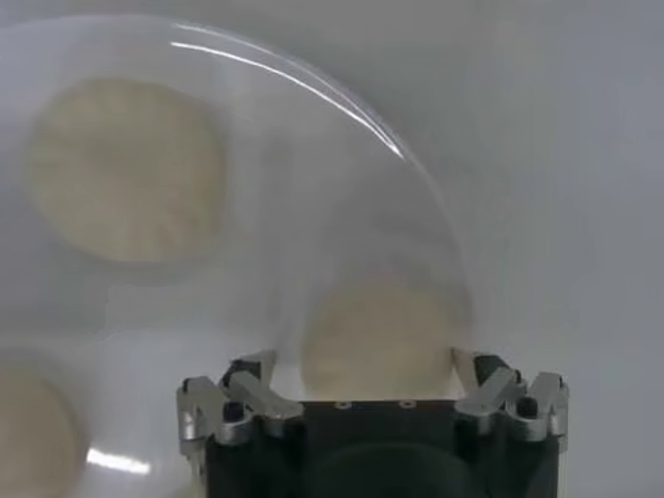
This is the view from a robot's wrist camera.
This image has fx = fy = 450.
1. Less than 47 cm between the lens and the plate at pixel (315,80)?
yes
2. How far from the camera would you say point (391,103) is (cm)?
25.7 cm
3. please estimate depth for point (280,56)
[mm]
241 mm
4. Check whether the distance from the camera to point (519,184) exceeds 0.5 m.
no
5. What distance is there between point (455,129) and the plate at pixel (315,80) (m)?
0.090 m
